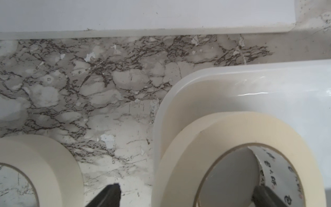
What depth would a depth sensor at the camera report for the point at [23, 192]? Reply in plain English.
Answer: It's about 211 mm away.
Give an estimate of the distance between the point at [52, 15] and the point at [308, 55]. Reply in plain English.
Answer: It's about 289 mm.
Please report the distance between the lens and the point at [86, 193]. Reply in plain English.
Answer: It's 206 mm away.
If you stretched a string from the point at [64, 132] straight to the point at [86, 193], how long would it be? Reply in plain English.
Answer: The distance is about 66 mm.
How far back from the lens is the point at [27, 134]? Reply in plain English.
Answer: I'd say 212 mm.
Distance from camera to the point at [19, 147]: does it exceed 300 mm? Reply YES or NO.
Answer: NO
